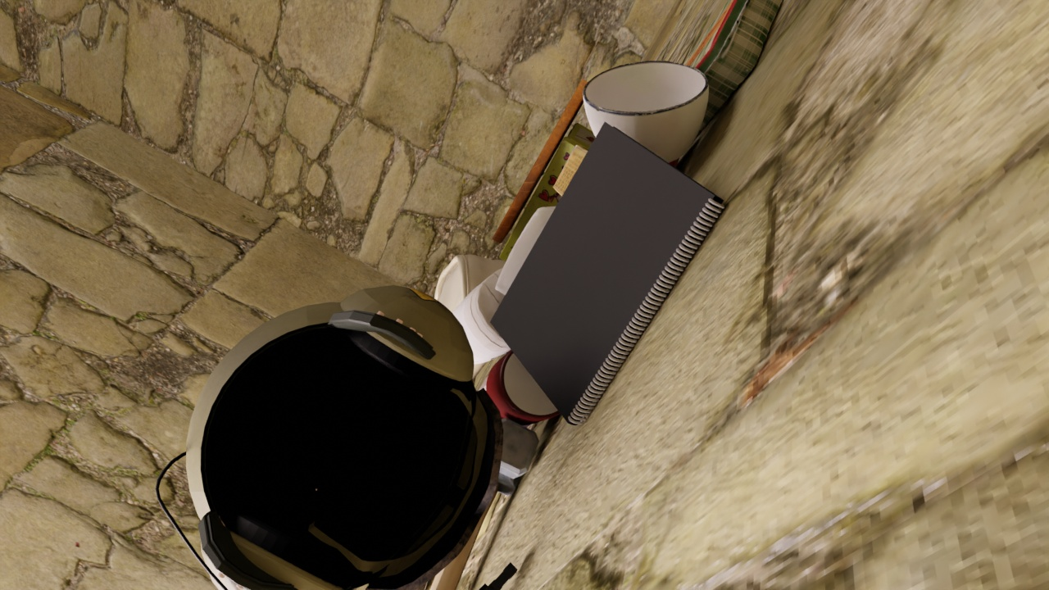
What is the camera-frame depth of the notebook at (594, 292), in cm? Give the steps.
Edge pixels: (670, 164), (531, 377)
Actual span across the line of sight ≈ 20.7 cm
Span in pixels = √((670 − 531)² + (377 − 164)²) = 254 px
Focal length ≈ 750 px
Distance = focal length × actual span ÷ span in pixels = 750 × 20.7 ÷ 254 = 61.1 cm
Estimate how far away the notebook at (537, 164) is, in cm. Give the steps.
Edge pixels: (587, 81), (495, 244)
Actual span across the line of sight ≈ 26.0 cm
Span in pixels = √((587 − 495)² + (244 − 81)²) = 187 px
Distance = focal length × actual span ÷ span in pixels = 750 × 26.0 ÷ 187 = 104.3 cm
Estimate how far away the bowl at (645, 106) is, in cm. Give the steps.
Edge pixels: (583, 105), (707, 105)
Actual span across the line of sight ≈ 11.9 cm
Span in pixels = 707 − 583 = 124 px
Distance = focal length × actual span ÷ span in pixels = 750 × 11.9 ÷ 124 = 72.0 cm
